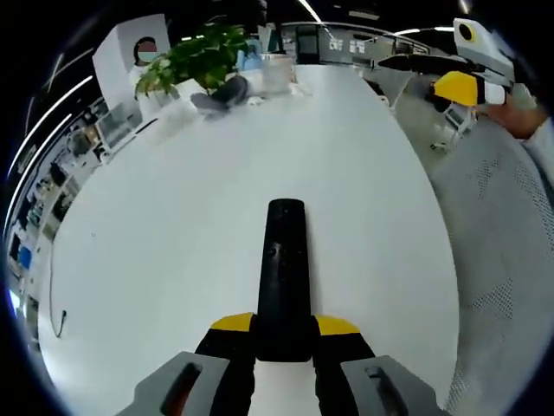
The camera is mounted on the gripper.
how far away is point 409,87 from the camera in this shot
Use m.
2.447 m.
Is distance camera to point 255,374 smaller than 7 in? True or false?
True.
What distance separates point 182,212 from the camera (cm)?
21.4 cm.
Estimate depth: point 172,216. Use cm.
21.3 cm.
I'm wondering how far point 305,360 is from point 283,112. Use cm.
43.3 cm.
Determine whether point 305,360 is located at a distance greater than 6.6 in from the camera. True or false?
False.
